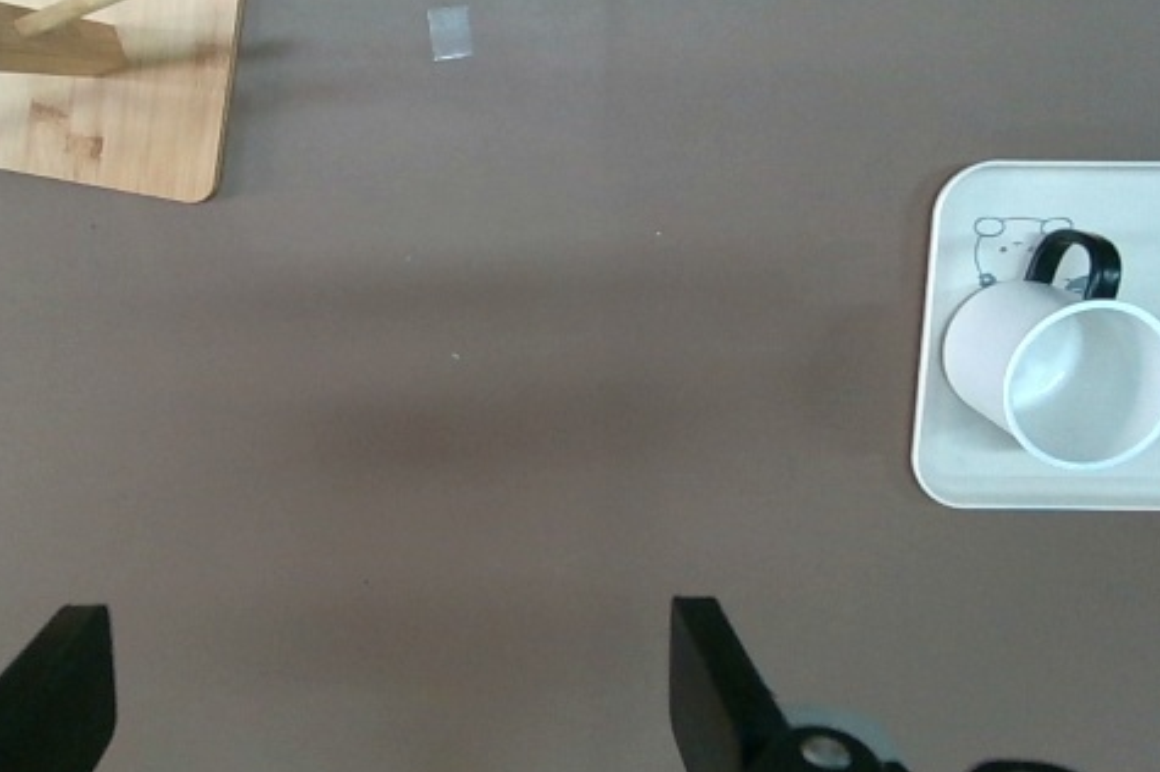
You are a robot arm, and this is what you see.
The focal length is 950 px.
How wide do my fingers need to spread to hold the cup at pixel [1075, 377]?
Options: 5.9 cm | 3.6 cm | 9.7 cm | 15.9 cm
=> 9.7 cm
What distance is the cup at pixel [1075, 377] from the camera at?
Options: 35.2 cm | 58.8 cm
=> 58.8 cm
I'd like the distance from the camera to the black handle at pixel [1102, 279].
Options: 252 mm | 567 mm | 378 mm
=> 567 mm
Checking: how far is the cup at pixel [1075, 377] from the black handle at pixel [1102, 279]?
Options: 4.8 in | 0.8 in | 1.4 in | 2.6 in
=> 2.6 in
